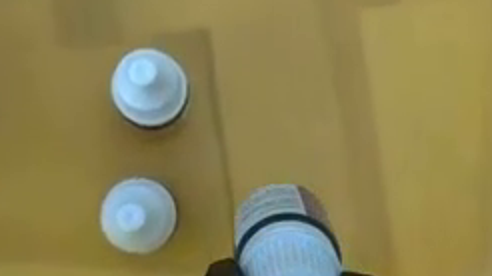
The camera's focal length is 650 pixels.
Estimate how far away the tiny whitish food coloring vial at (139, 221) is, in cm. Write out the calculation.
Actual size ≈ 1.7 cm
Edges: (139, 179), (139, 253)
Size in pixels = 253 - 179 = 74 px
Distance from the camera = focal length × actual size / size in pixels = 650 × 1.7 / 74 = 14.9 cm
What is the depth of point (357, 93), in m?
0.19
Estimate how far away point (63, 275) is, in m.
0.18
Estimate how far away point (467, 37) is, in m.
0.19
